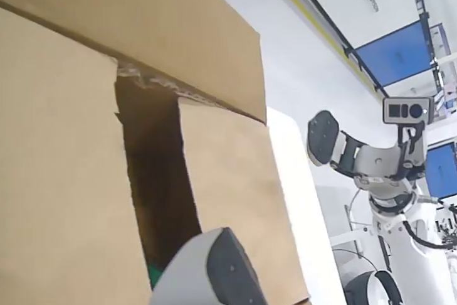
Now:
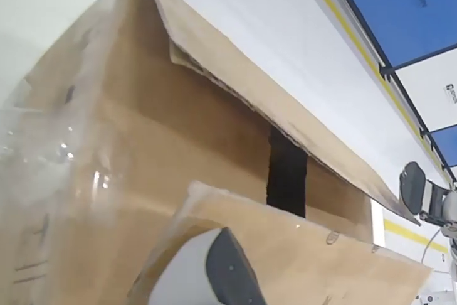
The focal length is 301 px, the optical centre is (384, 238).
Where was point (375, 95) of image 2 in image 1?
[283, 11]
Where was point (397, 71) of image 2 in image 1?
out of view
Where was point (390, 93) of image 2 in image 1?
[301, 7]
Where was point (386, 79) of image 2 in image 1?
out of view
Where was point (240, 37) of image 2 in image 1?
out of view
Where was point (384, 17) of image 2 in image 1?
out of view
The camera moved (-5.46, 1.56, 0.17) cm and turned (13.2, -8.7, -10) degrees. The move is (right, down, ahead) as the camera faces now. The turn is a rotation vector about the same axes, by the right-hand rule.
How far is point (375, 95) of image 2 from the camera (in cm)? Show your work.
In image 1: (283, 11)
Lens distortion: too large to triangulate
Estimated depth ≈ 275.1 cm
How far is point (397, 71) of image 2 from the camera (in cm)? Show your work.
In image 1: out of view, so can't triangulate
Estimated depth ≈ 300.5 cm
